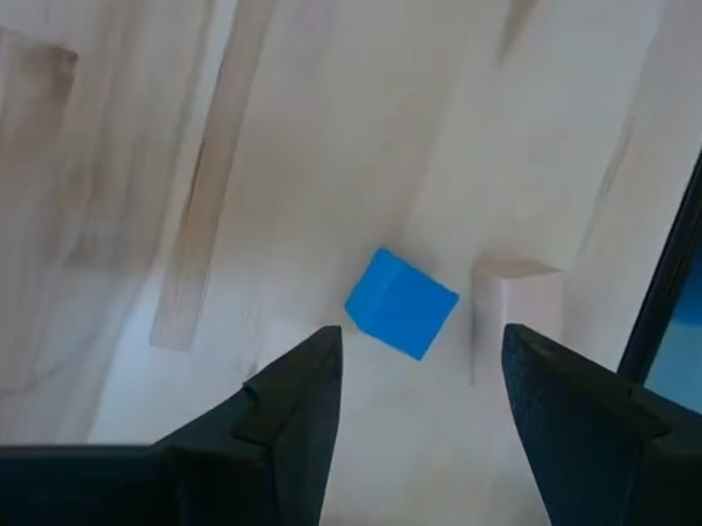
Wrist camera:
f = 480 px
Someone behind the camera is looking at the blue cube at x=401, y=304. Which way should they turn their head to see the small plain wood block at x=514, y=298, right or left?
right

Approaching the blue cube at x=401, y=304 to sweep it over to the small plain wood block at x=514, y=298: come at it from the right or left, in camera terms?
left

